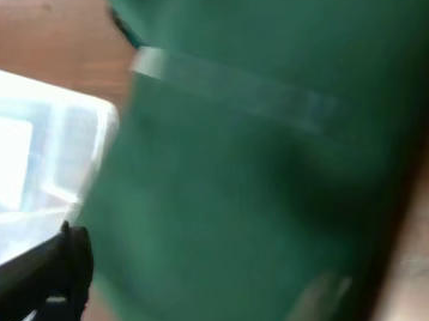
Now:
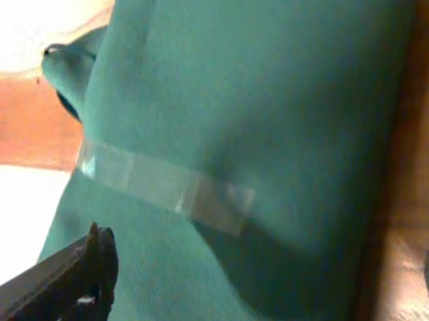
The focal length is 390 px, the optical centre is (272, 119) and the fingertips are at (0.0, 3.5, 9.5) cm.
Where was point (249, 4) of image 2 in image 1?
out of view
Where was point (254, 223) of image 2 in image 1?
[329, 127]
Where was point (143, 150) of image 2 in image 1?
[225, 63]
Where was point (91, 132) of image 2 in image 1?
[169, 45]
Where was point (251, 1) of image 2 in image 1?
out of view
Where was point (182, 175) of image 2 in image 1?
[265, 87]
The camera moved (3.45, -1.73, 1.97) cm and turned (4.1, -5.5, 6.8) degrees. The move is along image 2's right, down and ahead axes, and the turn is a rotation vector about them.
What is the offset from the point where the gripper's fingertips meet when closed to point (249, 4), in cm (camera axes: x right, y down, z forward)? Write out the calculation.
Match in image 1: out of view, so can't triangulate
Depth ~ 10.7 cm
Right of the camera = (x - centre x) * depth / focal length = (249 - 272) * 10.7 / 390 = -0.6 cm
Down from the camera = (y - centre y) * depth / focal length = (4 - 119) * 10.7 / 390 = -3.2 cm
From the fingertips = (right, down, depth) - fingertips = (-0.6, -3.2, 10.7) - (0.0, 3.5, 9.5) = (-0.6, -6.7, 1.2) cm
Between the fingers? no
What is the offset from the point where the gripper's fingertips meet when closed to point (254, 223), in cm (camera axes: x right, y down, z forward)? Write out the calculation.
Match in image 1: (329, 127)
Lens distortion: small
Without the rotation = (329, 127) rotated by (-4.1, 5.5, -6.8) degrees = (370, 146)
Disparity in x = 370 - 254 = 116 px
Pixels from centre = 370 - 272 = 98 px
Depth = (focal length * move right - pixels from centre * move ahead) / disparity = (390 * 3.45 - 98 * 1.97) / 116 = (1345.5 - 193.06) / 116 = 1152.44 / 116 = 9.9 cm
Right of the camera = (x - centre x) * depth / focal length = (254 - 272) * 9.9 / 390 = -0.5 cm
Down from the camera = (y - centre y) * depth / focal length = (223 - 119) * 9.9 / 390 = 2.6 cm
From the fingertips = (right, down, depth) - fingertips = (-0.5, 2.6, 9.9) - (0.0, 3.5, 9.5) = (-0.5, -0.9, 0.4) cm
Between the fingers? maybe
